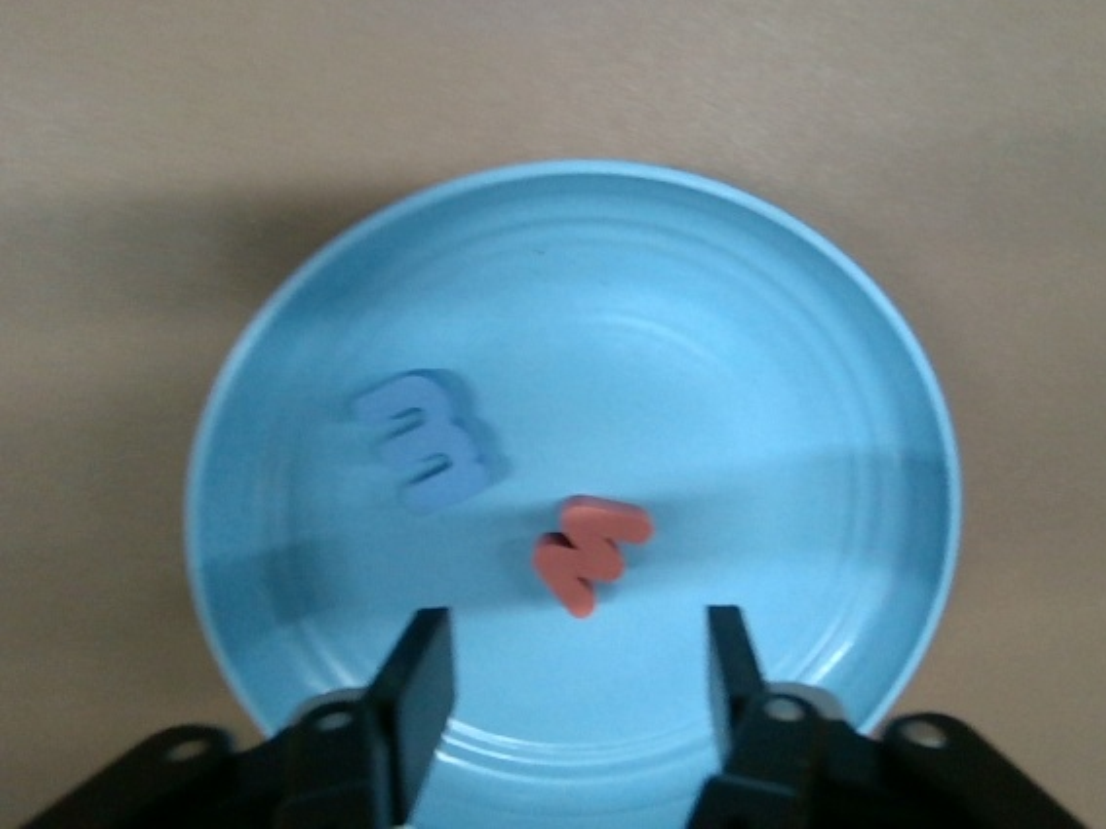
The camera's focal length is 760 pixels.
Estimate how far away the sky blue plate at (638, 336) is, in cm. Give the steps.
Actual size ≈ 19.3 cm
Opposite edges: (190, 495), (958, 495)
Size in pixels = 958 - 190 = 768 px
Distance = focal length · actual size / size in pixels = 760 · 19.3 / 768 = 19.1 cm
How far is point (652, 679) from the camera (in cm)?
22.3
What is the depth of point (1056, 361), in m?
0.219
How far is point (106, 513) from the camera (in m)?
0.203
